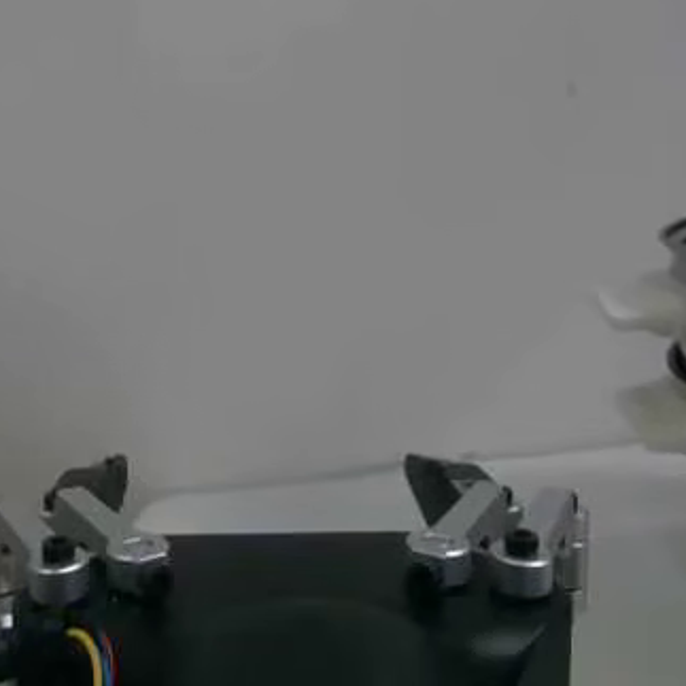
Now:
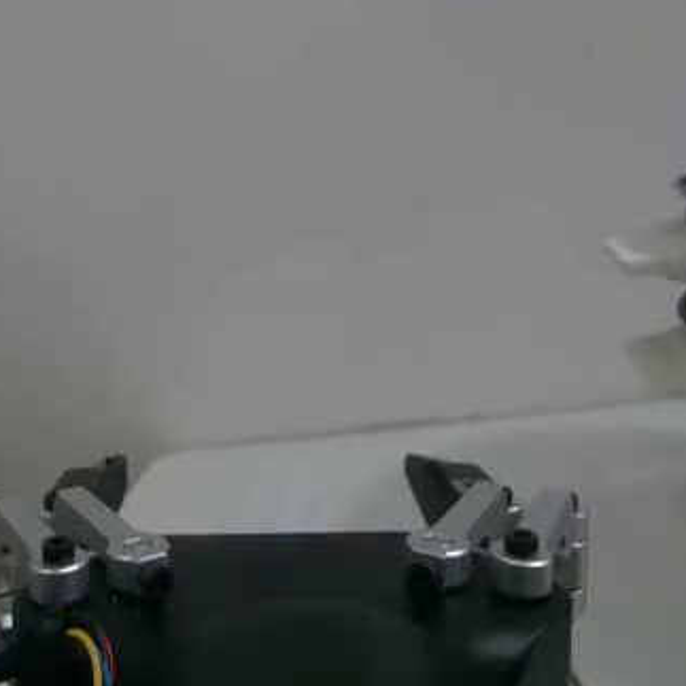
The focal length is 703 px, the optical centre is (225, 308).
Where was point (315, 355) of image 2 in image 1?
[308, 398]
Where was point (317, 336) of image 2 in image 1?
[310, 379]
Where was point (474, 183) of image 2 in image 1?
[463, 225]
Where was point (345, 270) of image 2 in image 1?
[336, 313]
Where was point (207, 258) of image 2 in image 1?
[197, 302]
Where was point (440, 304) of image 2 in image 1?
[432, 346]
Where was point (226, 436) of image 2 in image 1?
[220, 481]
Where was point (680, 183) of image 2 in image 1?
[665, 235]
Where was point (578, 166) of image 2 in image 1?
[565, 208]
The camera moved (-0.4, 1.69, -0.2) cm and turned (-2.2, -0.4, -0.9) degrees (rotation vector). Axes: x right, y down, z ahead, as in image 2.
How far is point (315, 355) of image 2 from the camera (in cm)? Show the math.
In image 1: (308, 398)
Lens distortion: small
With the camera's turn undone = (308, 398) rotated by (2.2, 0.4, 0.9) degrees = (311, 372)
Shift in y = 372 - 355 = 17 px
Pixels from centre = 372 - 308 = 64 px
Depth = (focal length × move down - pixels from centre × move ahead) / shift = (703 × 1.69 - 64 × (-0.2)) / 17 = (1188.07 - (-12.8)) / 17 = 1200.87 / 17 = 70.6 cm
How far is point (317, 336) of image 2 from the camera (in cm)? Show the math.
In image 1: (310, 379)
Lens distortion: small
With the camera's turn undone = (310, 379) rotated by (2.2, 0.4, 0.9) degrees = (314, 353)
Shift in y = 353 - 336 = 17 px
Pixels from centre = 353 - 308 = 45 px
Depth = (focal length × move down - pixels from centre × move ahead) / shift = (703 × 1.69 - 45 × (-0.2)) / 17 = (1188.07 - (-9)) / 17 = 1197.07 / 17 = 70.4 cm
